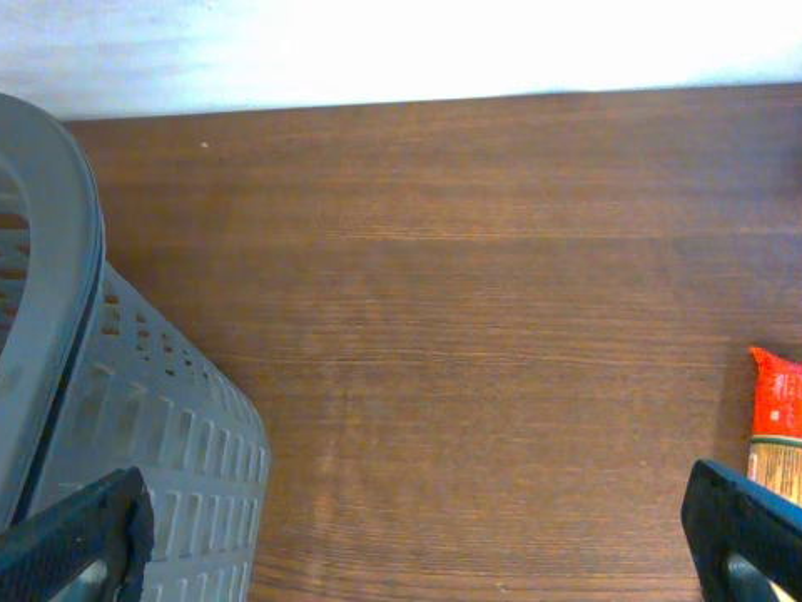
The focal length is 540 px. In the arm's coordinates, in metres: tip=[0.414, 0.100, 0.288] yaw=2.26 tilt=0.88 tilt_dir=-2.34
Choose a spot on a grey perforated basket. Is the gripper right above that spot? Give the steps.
Grey perforated basket: at (54, 387)
Going straight down, the gripper lands at: (476, 528)
Error right in the image ≈ -0.100 m
Error up in the image ≈ 0.028 m
Image right, in the arm's axes = (cos(yaw), sin(yaw)) = (cos(2.26), sin(2.26)) = (-0.636, 0.772)
Image up, in the arm's axes = (-sin(yaw), cos(yaw)) = (-0.772, -0.636)
Move = error right × image right + error up × image up = -0.100 × (-0.636, 0.772) + 0.028 × (-0.772, -0.636) = (0.042, -0.095) m
Target = tip + move = (0.414, 0.100) + (0.042, -0.095) = (0.456, 0.005) m
Length of the move = √(0.042² + (-0.095)²) = 0.104 m
Lined up (within 0.02 m)? 0.104 ≥ 0.02, so no
